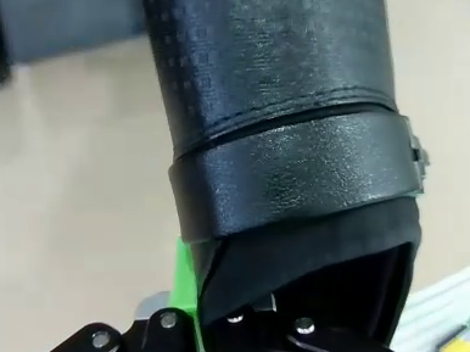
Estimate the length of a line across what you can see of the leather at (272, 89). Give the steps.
Actual size ≈ 5.8 cm
Opposite edges: (166, 108), (391, 68)
Apparent size = sqrt((391 - 166)^2 + (108 - 68)^2) = 229 px
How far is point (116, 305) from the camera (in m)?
0.421
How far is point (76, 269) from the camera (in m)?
0.413
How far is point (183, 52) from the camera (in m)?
0.101
